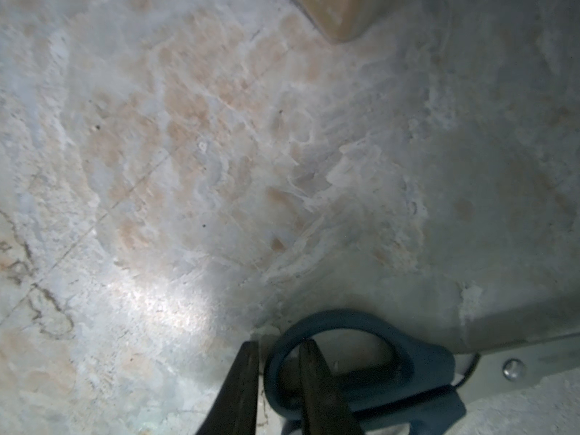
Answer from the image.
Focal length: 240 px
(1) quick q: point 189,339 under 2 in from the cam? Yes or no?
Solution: No
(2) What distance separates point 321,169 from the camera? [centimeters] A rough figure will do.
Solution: Somewhere near 9 cm.
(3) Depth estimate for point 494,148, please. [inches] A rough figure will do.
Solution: It's roughly 4 in from the lens.
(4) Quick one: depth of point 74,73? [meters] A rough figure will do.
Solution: Its depth is about 0.08 m.
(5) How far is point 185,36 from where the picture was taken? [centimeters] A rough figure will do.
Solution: I'd estimate 8 cm.
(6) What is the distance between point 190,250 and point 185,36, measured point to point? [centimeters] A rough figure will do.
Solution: approx 7 cm
